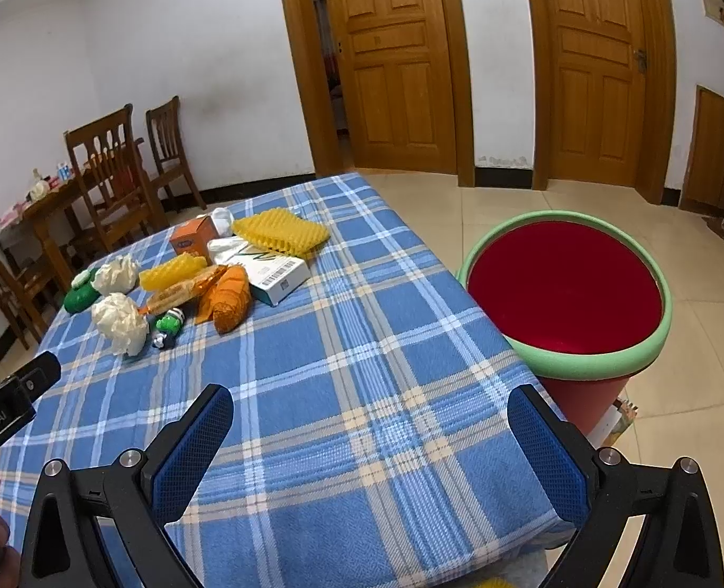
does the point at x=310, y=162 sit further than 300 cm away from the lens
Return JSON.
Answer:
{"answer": false}
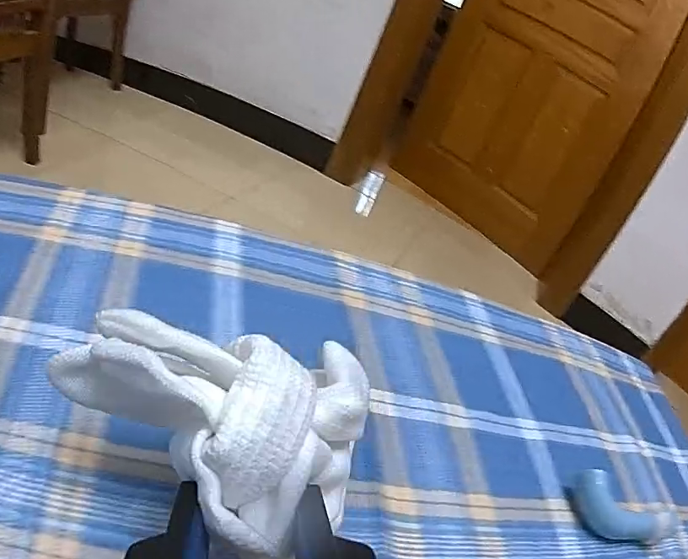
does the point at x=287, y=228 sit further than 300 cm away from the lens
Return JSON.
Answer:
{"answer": false}
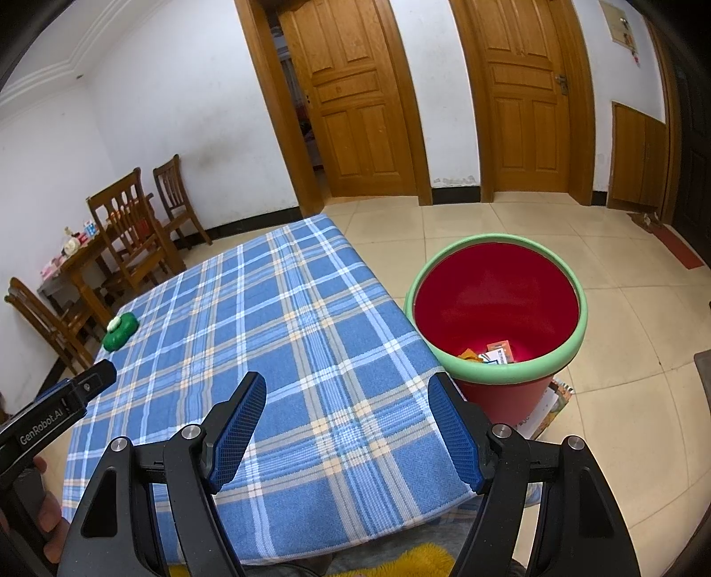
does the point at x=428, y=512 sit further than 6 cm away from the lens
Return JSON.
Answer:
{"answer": true}
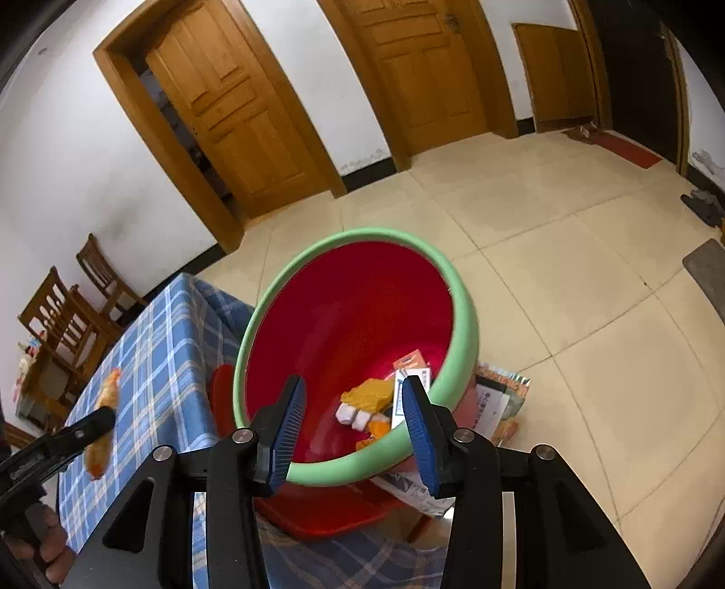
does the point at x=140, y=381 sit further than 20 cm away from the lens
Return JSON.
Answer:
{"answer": true}
